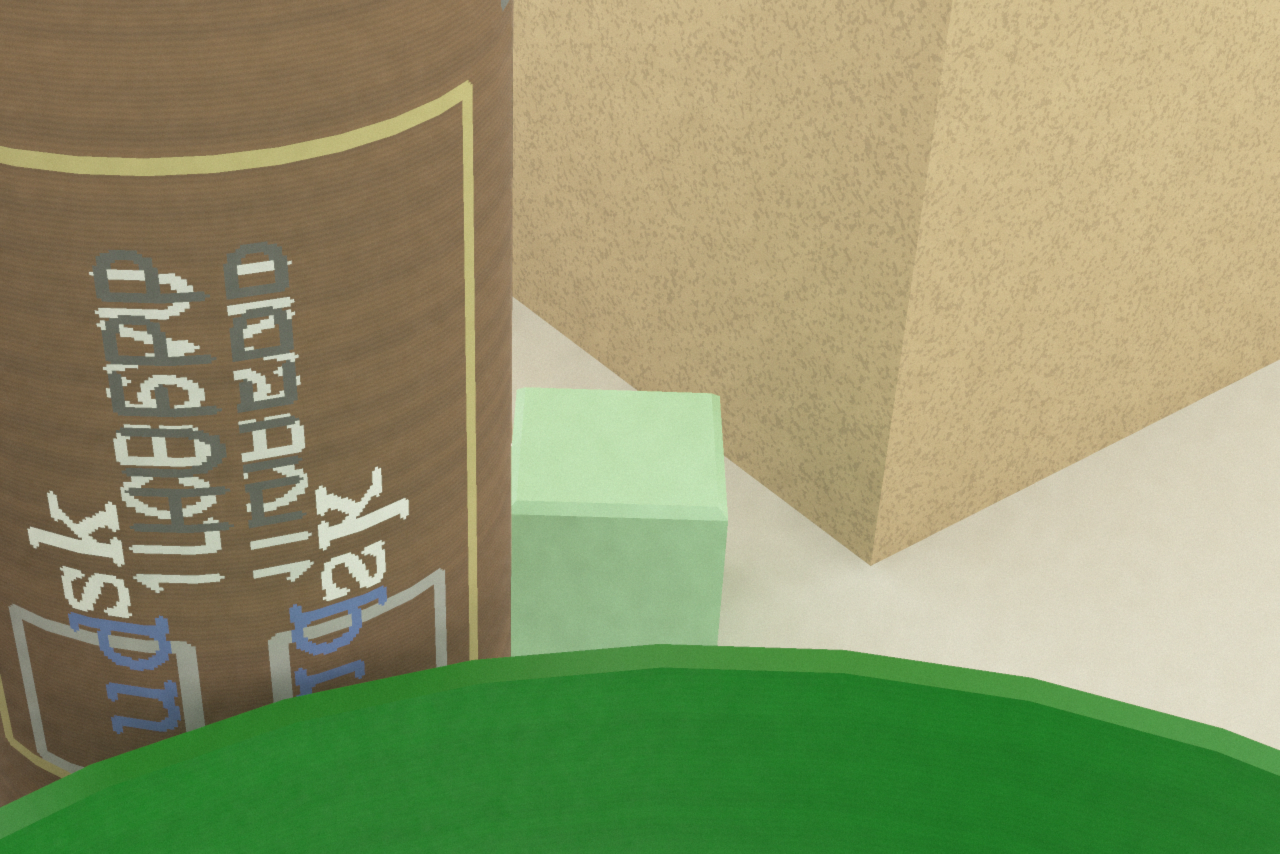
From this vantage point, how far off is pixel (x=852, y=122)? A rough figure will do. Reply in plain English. 25 centimetres from the camera.
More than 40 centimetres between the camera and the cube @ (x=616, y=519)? No
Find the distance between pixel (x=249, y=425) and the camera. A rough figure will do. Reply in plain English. Roughly 14 centimetres.
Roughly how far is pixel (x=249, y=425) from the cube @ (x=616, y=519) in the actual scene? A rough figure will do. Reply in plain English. ~10 centimetres
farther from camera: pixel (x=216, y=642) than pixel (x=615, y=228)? No
